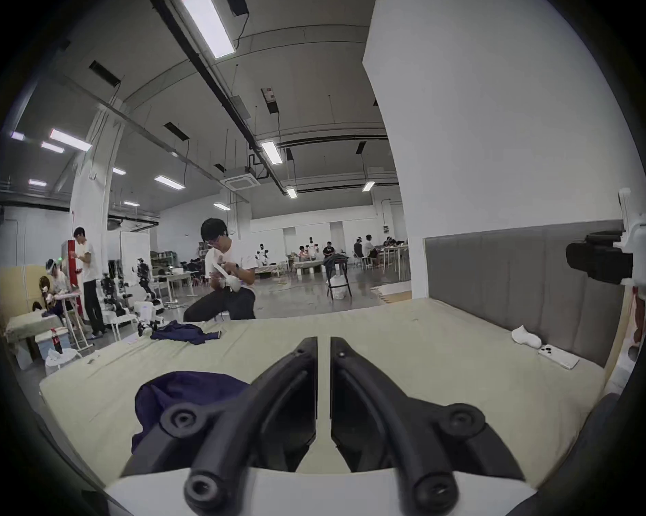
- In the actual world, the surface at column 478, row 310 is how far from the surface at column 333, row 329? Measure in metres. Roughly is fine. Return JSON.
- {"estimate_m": 0.68}
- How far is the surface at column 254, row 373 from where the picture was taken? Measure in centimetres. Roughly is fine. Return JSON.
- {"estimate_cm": 53}
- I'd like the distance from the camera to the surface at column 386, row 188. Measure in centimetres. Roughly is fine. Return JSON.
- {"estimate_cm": 796}
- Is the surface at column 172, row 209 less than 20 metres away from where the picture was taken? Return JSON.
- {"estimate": true}
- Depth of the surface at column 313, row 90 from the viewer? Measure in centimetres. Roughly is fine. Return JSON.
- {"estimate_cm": 406}
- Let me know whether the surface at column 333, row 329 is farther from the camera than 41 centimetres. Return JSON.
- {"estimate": true}
